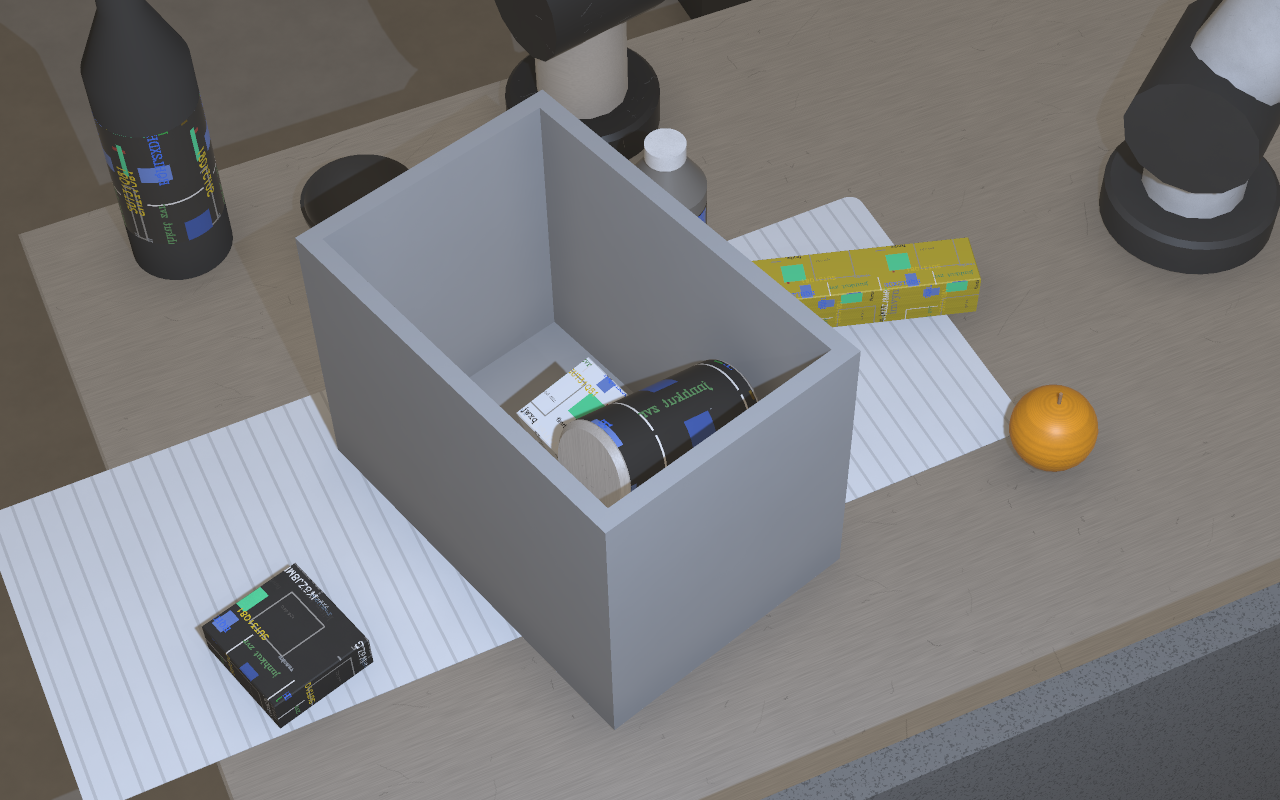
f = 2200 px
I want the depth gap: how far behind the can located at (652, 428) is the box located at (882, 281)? roughly 0.25 m
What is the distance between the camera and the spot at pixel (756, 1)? roughly 1.83 m
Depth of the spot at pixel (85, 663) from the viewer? roughly 1.44 m
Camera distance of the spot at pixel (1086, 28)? roughly 1.80 m
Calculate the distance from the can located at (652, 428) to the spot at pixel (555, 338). roughly 0.28 m
